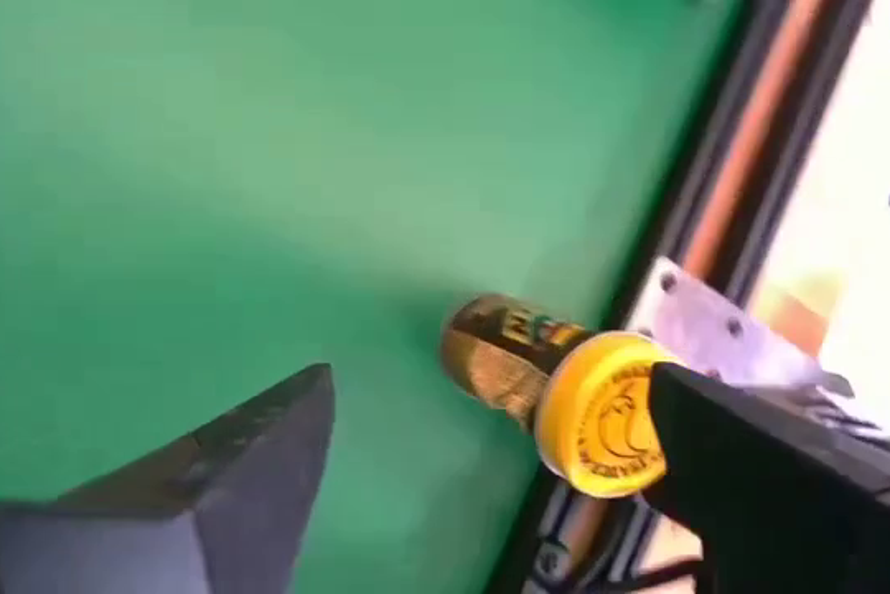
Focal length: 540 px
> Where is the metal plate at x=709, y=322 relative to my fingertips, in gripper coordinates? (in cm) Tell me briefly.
You'd move 11.7 cm right, 5.0 cm down and 14.6 cm forward.
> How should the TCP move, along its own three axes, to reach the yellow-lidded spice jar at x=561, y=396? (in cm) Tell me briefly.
Travel 2.3 cm right, 3.1 cm down and 4.6 cm forward.
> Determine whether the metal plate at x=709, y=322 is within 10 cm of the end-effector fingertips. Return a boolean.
False
